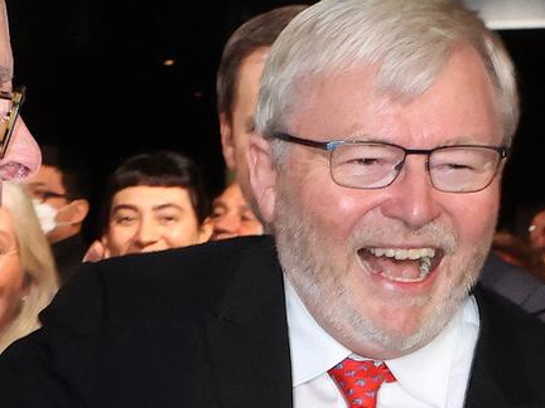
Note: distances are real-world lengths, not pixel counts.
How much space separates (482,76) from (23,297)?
1867 millimetres

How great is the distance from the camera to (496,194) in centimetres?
246

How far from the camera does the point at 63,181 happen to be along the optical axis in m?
5.57

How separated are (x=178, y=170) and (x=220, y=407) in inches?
117

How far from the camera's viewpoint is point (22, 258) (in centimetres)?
398

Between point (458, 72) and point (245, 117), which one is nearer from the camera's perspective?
point (458, 72)

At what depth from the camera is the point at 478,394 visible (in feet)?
7.55

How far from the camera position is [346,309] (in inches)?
93.0

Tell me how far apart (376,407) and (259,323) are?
23 centimetres

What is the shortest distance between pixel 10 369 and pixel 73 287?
0.17m

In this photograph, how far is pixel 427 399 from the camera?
234cm

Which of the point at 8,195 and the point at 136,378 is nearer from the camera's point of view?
the point at 136,378

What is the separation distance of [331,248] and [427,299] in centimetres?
17

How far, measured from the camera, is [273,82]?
2.52m

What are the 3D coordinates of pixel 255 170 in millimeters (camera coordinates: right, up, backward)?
(-29, 57, -2648)

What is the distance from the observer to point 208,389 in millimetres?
2311

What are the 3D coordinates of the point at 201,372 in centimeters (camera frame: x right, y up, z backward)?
(-11, -26, -233)

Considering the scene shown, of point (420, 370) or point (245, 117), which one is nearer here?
point (420, 370)

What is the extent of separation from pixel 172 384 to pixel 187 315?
13cm

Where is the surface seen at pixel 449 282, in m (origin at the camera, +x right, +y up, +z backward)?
(0.28, -0.12, -2.39)

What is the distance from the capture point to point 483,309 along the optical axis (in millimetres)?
2478
